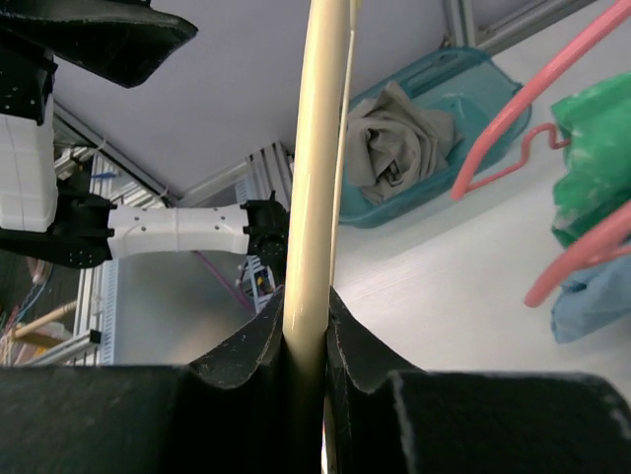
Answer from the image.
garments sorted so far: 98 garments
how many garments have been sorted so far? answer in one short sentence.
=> 98 garments have been sorted so far.
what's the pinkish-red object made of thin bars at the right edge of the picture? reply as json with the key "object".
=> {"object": "clothes hanger"}
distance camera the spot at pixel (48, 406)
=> 32 mm.
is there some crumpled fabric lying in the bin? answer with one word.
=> yes
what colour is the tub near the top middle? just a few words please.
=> teal or blue-green
